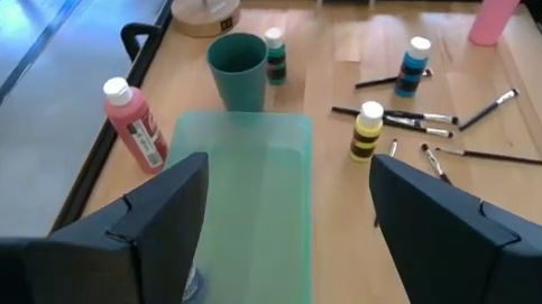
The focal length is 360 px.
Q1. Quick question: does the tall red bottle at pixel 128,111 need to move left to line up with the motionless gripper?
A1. no

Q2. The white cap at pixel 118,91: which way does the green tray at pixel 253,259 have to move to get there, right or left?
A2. left

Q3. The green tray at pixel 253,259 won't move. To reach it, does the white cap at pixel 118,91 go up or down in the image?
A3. down

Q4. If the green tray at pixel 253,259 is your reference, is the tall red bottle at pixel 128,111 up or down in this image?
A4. up

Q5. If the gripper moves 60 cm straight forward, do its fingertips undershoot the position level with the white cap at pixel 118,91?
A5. no

